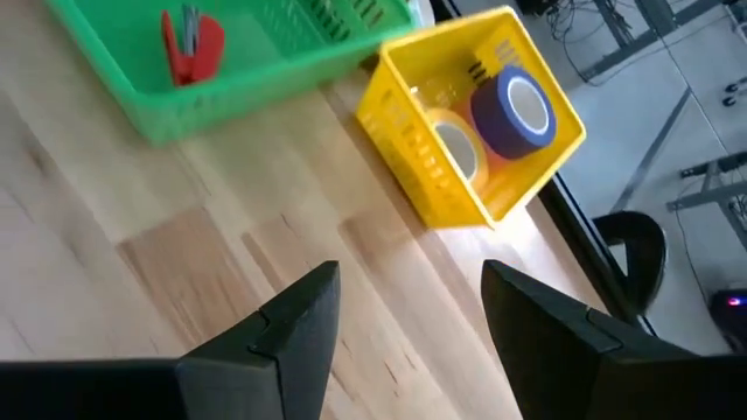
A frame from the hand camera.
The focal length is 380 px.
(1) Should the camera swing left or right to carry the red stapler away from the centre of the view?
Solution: Right
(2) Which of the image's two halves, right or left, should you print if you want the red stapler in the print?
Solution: Left
